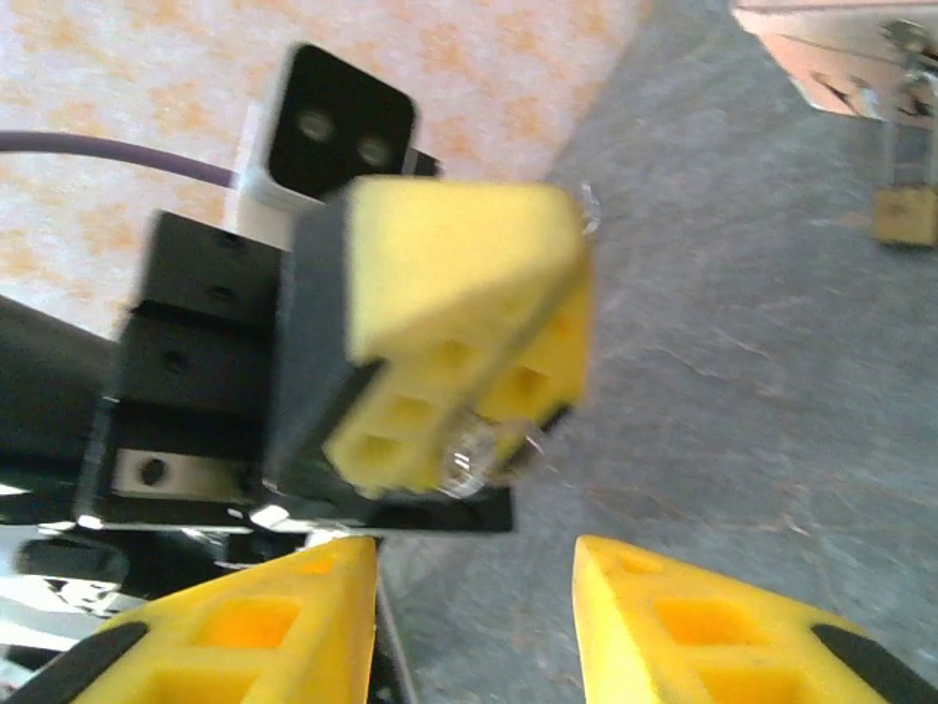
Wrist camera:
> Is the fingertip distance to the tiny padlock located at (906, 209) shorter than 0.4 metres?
Yes
